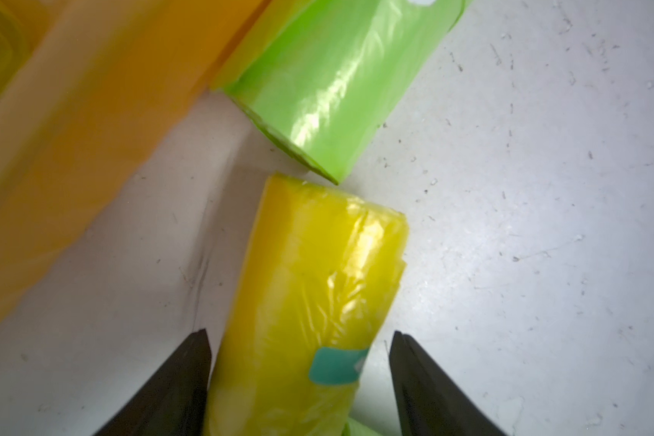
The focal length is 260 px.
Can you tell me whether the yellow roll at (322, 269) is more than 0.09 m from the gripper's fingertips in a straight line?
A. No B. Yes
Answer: A
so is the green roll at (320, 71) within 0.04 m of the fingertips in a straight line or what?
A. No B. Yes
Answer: A
